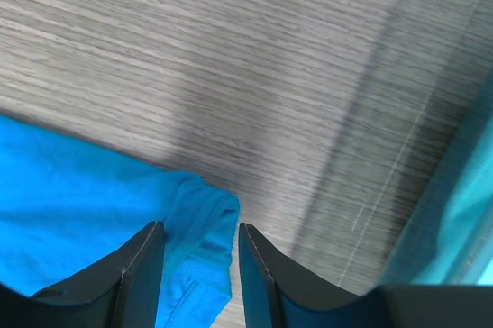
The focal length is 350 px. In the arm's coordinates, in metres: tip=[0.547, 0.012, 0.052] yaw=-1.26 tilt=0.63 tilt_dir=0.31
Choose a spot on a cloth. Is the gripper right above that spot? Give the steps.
Cloth: pixel (22, 203)
Spot straight below the gripper: (200, 214)
Error right in the image: about -0.086 m
Error up in the image: about 0.004 m
Image right, in the arm's axes = (cos(yaw), sin(yaw)) = (cos(-1.26), sin(-1.26)) = (0.306, -0.952)
Image up, in the arm's axes = (-sin(yaw), cos(yaw)) = (0.952, 0.306)
Move = error right * image right + error up * image up = -0.086 * (0.306, -0.952) + 0.004 * (0.952, 0.306) = (-0.023, 0.083) m
Goal = tip + move = (0.547, 0.012) + (-0.023, 0.083) = (0.524, 0.095) m
Length of the move = sqrt((-0.023)^2 + 0.083^2) = 0.086 m
Lined up (within 0.02 m)? 0.086 >= 0.02, so no
